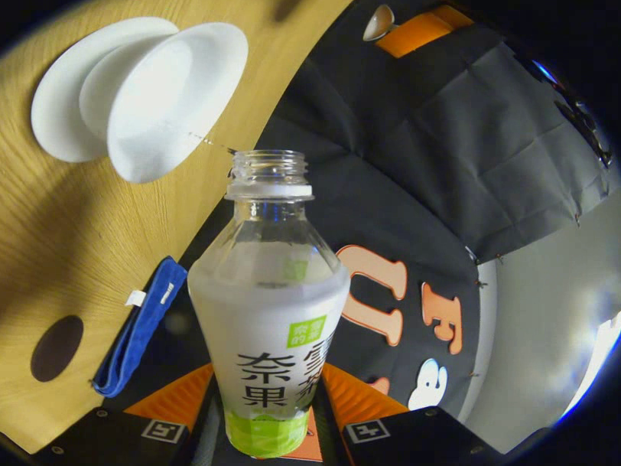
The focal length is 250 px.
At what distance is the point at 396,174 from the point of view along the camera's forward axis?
0.829 metres

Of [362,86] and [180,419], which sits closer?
[180,419]

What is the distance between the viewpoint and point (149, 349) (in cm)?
35.7

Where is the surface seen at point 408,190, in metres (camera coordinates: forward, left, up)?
(0.873, -0.376, 0.185)

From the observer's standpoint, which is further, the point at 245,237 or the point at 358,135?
the point at 358,135

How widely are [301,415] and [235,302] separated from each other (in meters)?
0.088

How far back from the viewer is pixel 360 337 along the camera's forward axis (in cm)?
55.8

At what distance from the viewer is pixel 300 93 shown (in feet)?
2.173

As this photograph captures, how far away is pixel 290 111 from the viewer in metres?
0.712

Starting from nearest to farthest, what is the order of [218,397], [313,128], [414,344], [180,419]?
[180,419] < [218,397] < [414,344] < [313,128]

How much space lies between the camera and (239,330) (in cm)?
6.3

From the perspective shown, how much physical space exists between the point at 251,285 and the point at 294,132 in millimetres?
790

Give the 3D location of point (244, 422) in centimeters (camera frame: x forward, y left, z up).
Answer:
(8.3, 2.7, -10.6)

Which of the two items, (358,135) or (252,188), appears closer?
(252,188)

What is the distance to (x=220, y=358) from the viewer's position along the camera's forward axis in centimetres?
7.2

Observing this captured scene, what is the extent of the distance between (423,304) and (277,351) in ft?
2.692

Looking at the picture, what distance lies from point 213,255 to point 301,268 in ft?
0.095

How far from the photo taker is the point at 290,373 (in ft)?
0.237

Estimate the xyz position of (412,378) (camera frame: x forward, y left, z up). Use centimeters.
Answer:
(58.9, -34.9, -49.1)

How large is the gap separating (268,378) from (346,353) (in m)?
0.530

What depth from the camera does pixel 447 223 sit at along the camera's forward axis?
3.165 ft

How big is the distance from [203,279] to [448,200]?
1007 millimetres

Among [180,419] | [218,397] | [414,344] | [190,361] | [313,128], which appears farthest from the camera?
[313,128]
